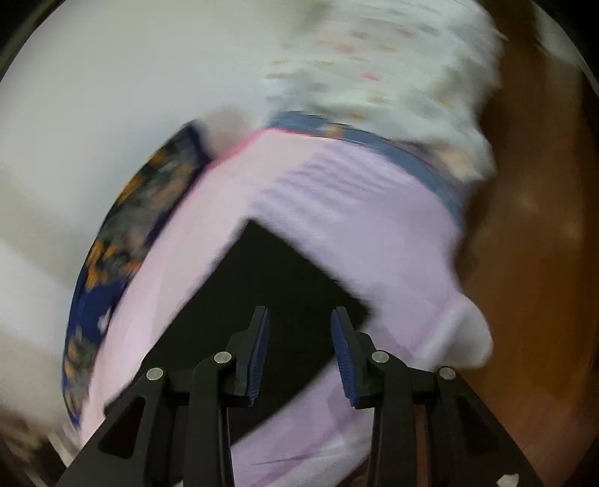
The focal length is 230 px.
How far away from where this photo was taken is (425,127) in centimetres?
30.0

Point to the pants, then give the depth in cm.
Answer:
(285, 285), 23.8 cm

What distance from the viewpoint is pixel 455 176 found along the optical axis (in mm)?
250

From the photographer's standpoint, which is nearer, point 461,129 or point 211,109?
point 461,129

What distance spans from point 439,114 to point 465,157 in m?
0.10

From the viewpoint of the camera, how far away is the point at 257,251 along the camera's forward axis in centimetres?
28.2

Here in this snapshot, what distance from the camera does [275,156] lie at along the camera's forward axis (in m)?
0.38

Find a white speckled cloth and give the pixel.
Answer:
(385,59)

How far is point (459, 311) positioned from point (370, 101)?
40.8 cm

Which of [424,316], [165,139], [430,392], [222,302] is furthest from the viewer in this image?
[165,139]

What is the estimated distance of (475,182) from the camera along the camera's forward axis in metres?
0.25

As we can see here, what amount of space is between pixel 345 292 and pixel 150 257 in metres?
0.45

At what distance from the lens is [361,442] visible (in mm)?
129

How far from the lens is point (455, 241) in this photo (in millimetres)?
183

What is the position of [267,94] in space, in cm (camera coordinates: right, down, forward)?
(-9.0, -47.0, 56.1)

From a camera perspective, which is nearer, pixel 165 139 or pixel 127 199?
pixel 127 199

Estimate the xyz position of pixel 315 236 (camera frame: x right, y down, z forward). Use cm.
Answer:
(1.9, -1.8, 25.2)

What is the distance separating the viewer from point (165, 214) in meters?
0.46

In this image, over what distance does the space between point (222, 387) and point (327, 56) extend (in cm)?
67.1
